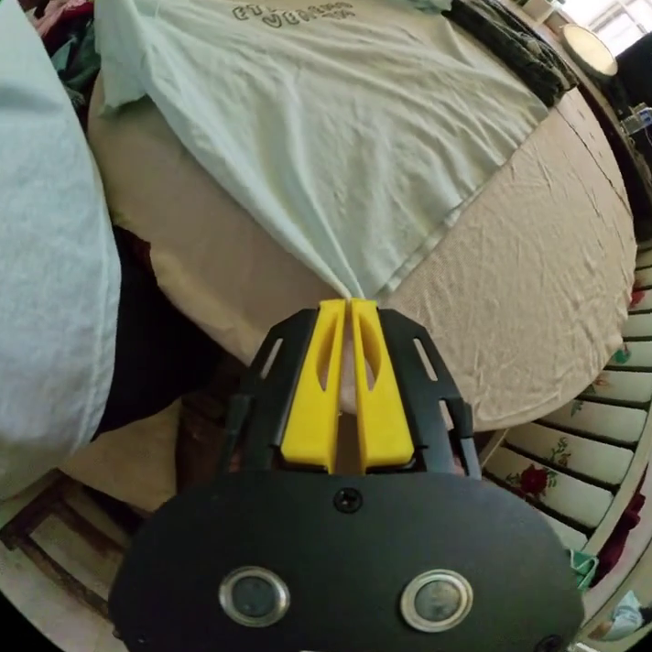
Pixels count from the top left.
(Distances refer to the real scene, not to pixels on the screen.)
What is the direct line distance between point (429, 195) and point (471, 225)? roughly 5.5 cm
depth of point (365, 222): roughly 20.1 cm
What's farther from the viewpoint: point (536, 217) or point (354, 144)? point (536, 217)
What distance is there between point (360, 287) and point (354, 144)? roughly 13.4 cm
